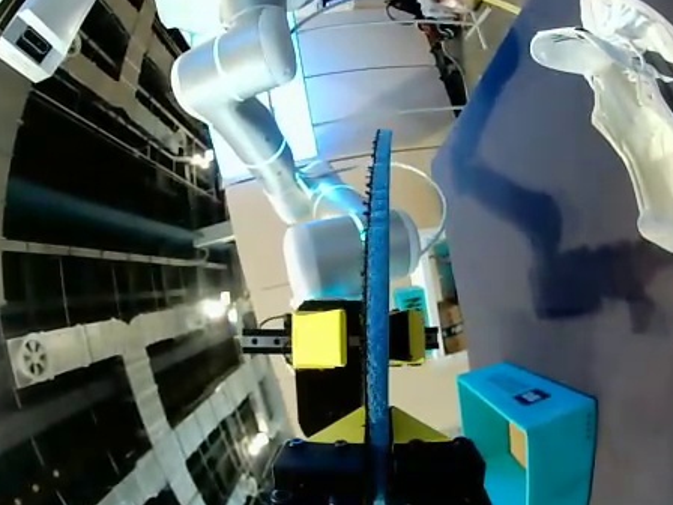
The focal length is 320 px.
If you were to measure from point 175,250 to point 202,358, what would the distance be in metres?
2.23

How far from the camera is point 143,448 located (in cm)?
363.9

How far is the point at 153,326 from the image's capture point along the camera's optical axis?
4.83 meters

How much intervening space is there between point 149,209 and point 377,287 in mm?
6258

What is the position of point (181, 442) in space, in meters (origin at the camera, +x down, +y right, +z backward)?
(3.264, -2.956, -4.487)

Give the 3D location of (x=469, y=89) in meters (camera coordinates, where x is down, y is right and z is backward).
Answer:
(-1.256, 0.939, -2.010)

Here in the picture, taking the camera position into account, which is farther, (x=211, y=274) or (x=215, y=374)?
(x=211, y=274)

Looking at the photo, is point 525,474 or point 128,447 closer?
point 525,474

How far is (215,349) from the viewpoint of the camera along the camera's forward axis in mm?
6367

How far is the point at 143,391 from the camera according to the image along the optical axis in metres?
4.17

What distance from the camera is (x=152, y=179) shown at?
17.520 feet

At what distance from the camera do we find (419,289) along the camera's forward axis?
180.8cm

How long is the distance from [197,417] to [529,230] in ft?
20.95

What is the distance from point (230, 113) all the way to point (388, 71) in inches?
89.97

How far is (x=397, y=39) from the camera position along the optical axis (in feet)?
7.43

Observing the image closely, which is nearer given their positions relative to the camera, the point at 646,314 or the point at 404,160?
the point at 646,314

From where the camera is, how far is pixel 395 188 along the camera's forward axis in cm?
222.6
